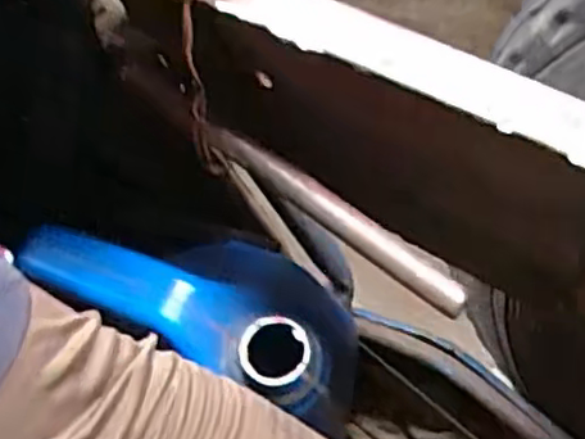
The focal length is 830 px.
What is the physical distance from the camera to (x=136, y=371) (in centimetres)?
28.9

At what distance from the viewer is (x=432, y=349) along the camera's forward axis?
61.3 cm

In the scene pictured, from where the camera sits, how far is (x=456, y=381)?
0.61 metres

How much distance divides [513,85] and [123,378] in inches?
6.98

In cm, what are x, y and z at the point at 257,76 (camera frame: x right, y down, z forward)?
(-1.7, -7.0, 40.6)

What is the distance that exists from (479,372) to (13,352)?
1.387 feet

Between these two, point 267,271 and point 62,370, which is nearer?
point 62,370

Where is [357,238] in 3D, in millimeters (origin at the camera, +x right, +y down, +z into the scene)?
(29, 8, 362)

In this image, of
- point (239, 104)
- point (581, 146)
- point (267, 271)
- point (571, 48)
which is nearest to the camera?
point (581, 146)

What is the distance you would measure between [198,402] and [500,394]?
35.6 centimetres

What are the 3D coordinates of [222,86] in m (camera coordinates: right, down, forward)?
(-0.036, -0.068, 0.427)

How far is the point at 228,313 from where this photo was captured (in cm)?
46.4

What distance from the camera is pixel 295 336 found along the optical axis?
0.45 metres

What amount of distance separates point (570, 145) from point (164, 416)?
0.17 metres

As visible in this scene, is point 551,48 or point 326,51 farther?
point 551,48

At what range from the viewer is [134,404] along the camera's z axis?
0.28 metres

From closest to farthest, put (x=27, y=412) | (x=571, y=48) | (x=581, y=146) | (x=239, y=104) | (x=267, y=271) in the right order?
1. (x=27, y=412)
2. (x=581, y=146)
3. (x=571, y=48)
4. (x=239, y=104)
5. (x=267, y=271)

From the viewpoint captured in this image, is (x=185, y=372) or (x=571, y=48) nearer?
(x=185, y=372)

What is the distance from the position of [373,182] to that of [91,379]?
0.21 meters

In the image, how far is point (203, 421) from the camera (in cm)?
29.7

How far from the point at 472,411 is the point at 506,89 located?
372mm

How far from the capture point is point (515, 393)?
1.968 feet

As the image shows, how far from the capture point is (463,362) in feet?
2.00
